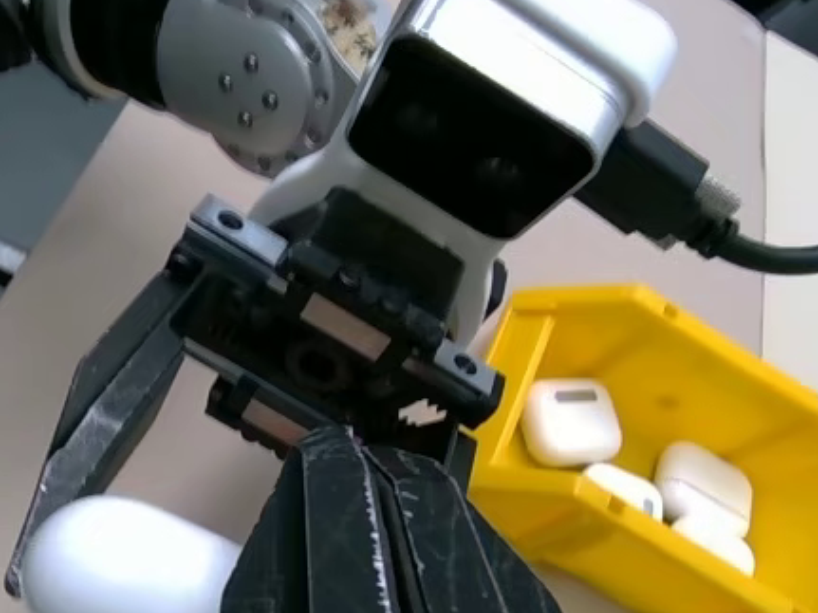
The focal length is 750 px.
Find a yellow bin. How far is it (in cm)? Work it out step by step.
Pixel: (680, 378)
Edge pixels: (617, 600), (761, 362)
Span in pixels = √((761 − 617)² + (600 − 362)²) = 278 px
Physical span ≈ 12.8 cm
Depth = focal length × physical span / span in pixels = 750 × 12.8 / 278 = 34.5 cm
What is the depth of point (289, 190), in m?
0.16
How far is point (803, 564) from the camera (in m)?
0.34
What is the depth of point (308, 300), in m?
0.15
